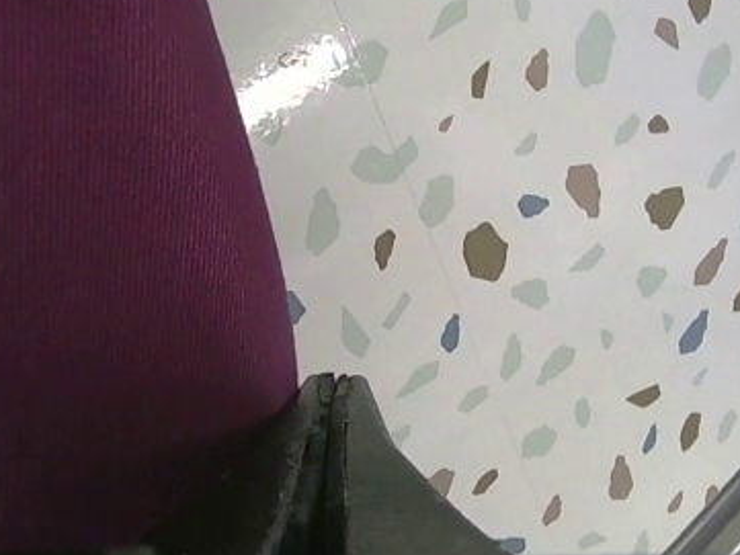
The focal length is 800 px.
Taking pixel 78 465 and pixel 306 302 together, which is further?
pixel 306 302

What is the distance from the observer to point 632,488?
0.297 meters

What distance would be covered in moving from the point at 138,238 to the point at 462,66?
10.3cm

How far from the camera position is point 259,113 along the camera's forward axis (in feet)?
0.575

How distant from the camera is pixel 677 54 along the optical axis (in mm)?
245

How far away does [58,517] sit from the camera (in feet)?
0.450

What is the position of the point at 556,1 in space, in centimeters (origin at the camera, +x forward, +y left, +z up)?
(21.2, -5.0, 7.5)

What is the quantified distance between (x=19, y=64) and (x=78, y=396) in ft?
0.183

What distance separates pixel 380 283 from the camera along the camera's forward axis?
20.6cm

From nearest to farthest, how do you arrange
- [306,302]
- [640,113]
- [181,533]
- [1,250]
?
[181,533] < [1,250] < [306,302] < [640,113]

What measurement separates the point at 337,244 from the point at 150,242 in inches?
2.64

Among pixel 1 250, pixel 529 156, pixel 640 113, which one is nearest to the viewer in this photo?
pixel 1 250

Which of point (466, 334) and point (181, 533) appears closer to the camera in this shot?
point (181, 533)

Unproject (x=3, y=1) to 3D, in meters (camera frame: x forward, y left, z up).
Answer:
(0.128, 0.059, 0.045)

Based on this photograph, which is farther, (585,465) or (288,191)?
(585,465)

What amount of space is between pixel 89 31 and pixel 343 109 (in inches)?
2.68

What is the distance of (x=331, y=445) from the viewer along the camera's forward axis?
0.109 meters

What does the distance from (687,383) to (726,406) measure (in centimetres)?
3.4

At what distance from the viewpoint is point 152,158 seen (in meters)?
0.135

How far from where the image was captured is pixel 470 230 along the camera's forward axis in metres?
0.218

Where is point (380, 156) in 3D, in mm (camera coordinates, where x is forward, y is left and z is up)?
(195, -3, 30)

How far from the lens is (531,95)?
21.7 cm

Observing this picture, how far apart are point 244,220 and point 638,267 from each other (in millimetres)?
163
